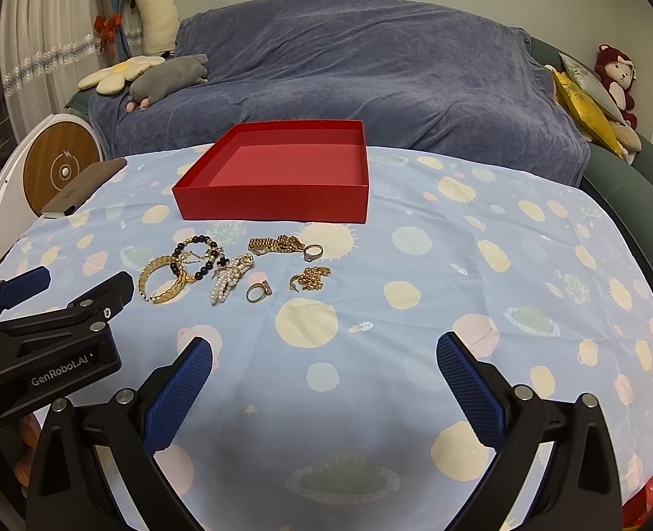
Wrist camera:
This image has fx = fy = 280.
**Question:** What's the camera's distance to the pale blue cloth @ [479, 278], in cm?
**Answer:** 25.7 cm.

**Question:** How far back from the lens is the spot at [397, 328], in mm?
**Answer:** 223 mm.

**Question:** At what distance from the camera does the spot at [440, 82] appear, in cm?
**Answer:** 90.8 cm.

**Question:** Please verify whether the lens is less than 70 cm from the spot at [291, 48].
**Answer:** No.

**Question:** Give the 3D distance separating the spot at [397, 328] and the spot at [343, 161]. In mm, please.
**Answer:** 302 mm.

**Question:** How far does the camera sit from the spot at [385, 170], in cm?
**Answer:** 40.3 cm.

